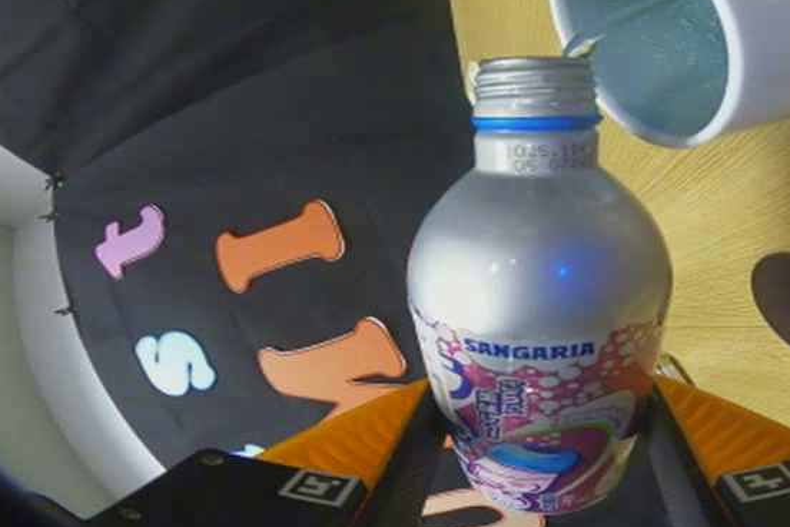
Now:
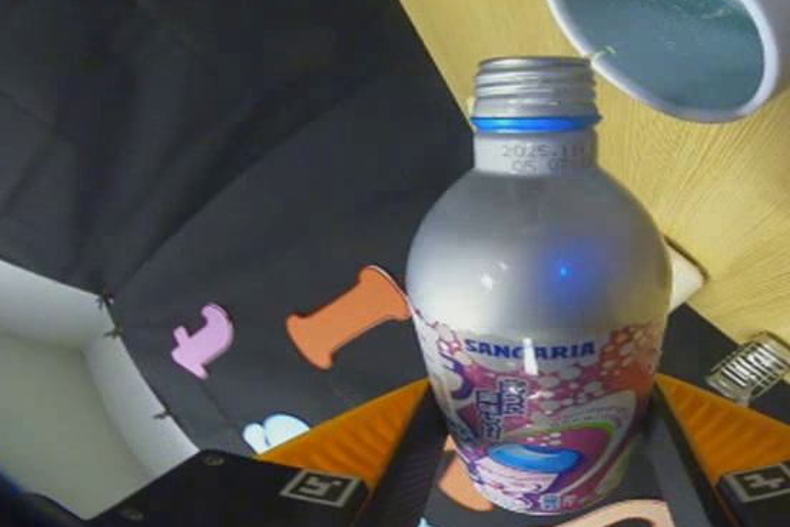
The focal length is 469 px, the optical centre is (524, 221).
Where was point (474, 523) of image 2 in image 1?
hidden
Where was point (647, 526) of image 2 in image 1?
[508, 517]
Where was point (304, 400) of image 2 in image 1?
[205, 321]
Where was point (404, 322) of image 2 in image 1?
[335, 268]
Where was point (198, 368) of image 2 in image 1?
[115, 268]
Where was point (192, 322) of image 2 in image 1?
[127, 220]
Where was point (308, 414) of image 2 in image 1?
[206, 336]
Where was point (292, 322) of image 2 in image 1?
[223, 240]
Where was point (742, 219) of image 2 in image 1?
[682, 246]
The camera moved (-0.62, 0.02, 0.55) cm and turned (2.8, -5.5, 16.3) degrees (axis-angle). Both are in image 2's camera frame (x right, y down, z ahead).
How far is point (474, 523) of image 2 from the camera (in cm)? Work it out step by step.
In image 1: hidden, so can't triangulate
Estimated depth ≈ 60.9 cm
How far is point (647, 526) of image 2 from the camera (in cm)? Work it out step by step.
In image 1: (508, 517)
Lens distortion: too large to triangulate
Estimated depth ≈ 58.7 cm
